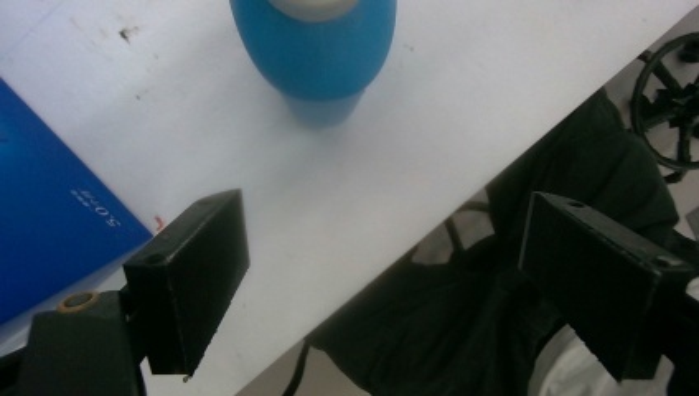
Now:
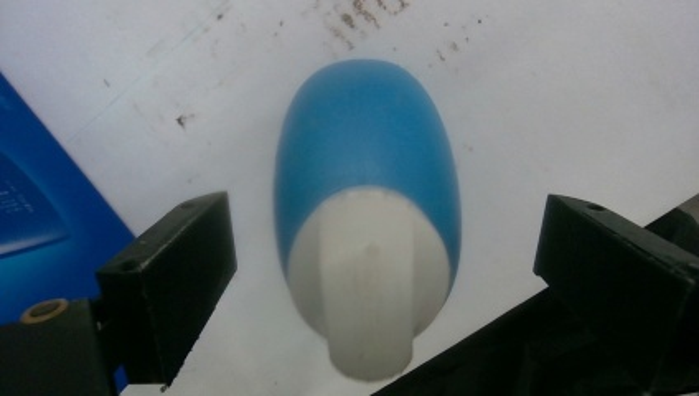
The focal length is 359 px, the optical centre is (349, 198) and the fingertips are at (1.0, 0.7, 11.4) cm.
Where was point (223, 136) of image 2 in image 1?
[170, 47]
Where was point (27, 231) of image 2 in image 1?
out of view
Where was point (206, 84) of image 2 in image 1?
out of view
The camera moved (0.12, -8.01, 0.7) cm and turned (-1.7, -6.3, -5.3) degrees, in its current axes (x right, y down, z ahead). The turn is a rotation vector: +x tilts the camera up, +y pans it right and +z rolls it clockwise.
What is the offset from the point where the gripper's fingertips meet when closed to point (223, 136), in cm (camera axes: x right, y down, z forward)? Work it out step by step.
Match in image 1: (170, 47)
Lens distortion: small
Corrected for the turn = (170, 47) rotated by (1.7, 6.3, 5.3) degrees = (229, 28)
Shift in y = 28 - 136 = -108 px
Pixels from centre = 28 - 198 = -170 px
Depth = (focal length * move down - pixels from centre * move ahead) / shift = (359 * (-8.01) - (-170) * 0.7) / (-108) = (-2875.59 - (-119)) / (-108) = -2756.59 / (-108) = 25.5 cm
Right of the camera = (x - centre x) * depth / focal length = (223 - 349) * 25.5 / 359 = -8.9 cm
Down from the camera = (y - centre y) * depth / focal length = (136 - 198) * 25.5 / 359 = -4.4 cm
From the fingertips = (right, down, depth) - fingertips = (-8.9, -4.4, 25.5) - (1.0, 0.7, 11.4) = (-9.9, -5.1, 14.1) cm
Between the fingers? no
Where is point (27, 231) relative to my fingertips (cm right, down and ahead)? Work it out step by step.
Match in image 1: out of view, so can't triangulate
Depth by eye ~ 20.0 cm
Right of the camera ~ -18.2 cm
Down from the camera ~ 1.9 cm
From the fingertips = (right, down, depth) - fingertips = (-18.2, 1.9, 20.0) - (1.0, 0.7, 11.4) = (-19.2, 1.2, 8.6) cm
Between the fingers? no
